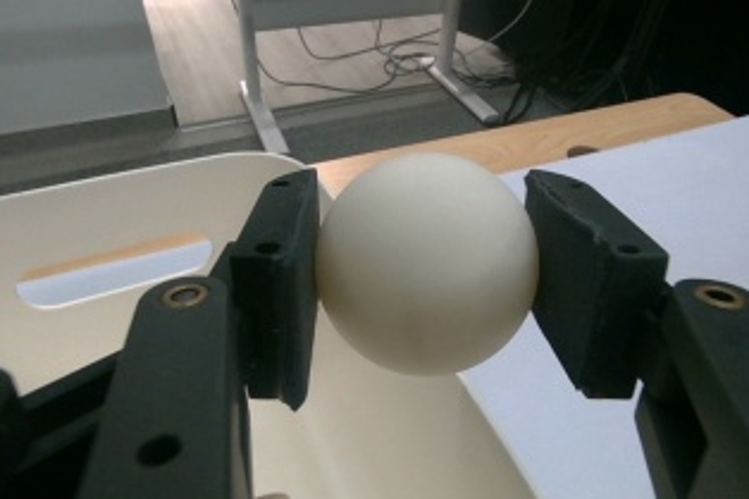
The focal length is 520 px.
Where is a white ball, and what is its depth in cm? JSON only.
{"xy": [425, 254], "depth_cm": 9.8}
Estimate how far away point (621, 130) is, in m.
0.615
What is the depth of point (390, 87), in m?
2.114
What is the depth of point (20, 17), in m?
1.411
